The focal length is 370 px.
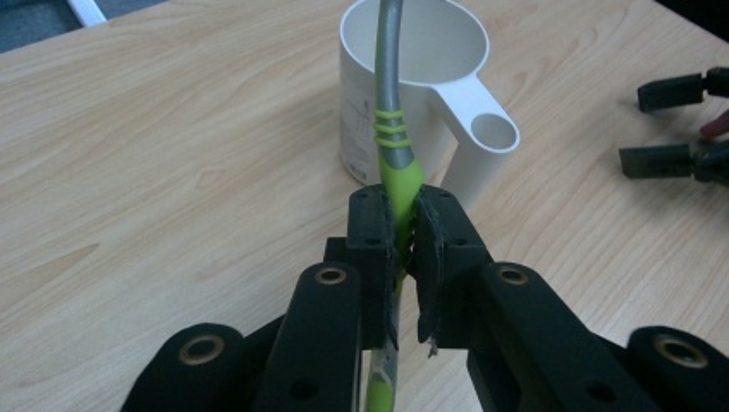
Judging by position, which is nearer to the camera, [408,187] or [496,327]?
[496,327]

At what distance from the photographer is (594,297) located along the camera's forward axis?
22.9 centimetres

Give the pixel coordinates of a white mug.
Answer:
(413, 78)

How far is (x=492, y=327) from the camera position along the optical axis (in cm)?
6.7

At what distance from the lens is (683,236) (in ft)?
0.850

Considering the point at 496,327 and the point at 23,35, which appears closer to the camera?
the point at 496,327

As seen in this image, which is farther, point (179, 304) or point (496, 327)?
point (179, 304)

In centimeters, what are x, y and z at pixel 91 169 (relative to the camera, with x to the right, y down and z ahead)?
(-17.8, -2.4, 24.2)

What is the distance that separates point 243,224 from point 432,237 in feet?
0.567

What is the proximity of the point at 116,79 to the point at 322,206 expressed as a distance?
0.630ft

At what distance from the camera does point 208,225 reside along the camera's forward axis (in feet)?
0.754

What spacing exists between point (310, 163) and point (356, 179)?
0.112 feet

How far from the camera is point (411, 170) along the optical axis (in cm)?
10.3

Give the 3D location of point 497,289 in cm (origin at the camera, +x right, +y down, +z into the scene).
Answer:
(2.5, 1.5, 6.9)

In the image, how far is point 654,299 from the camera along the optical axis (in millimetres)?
233

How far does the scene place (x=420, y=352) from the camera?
0.204 m

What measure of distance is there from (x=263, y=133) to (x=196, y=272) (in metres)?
0.109

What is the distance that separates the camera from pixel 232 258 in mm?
221
